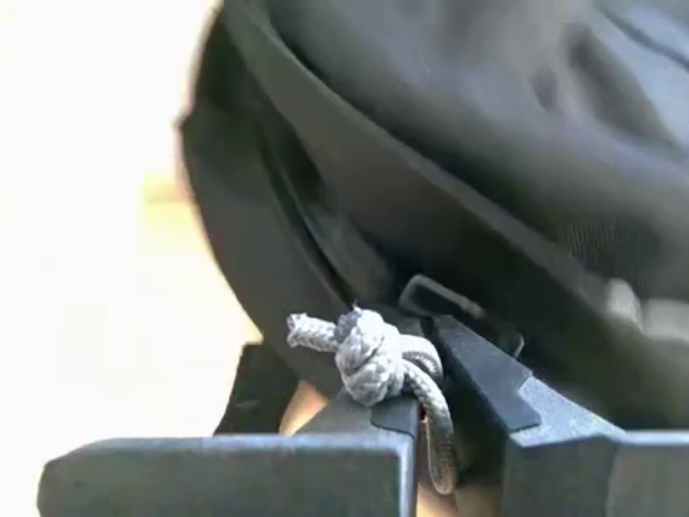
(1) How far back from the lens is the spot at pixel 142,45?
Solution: 27.9 cm
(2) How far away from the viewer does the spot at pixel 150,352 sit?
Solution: 18.9 cm
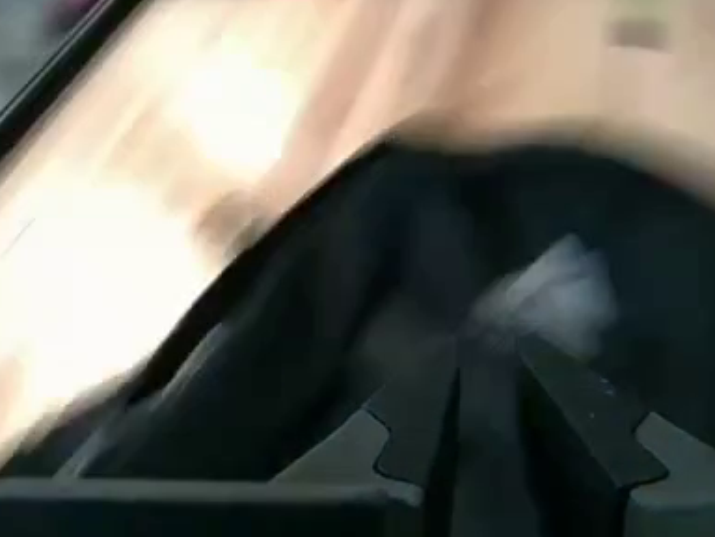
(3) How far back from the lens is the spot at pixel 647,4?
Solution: 41.7 cm
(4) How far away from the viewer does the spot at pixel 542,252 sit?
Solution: 30.7 cm
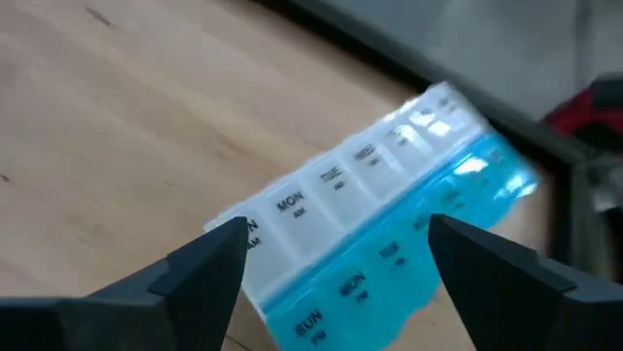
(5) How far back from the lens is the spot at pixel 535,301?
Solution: 6.3 cm
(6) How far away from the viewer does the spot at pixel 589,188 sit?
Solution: 23.8 cm
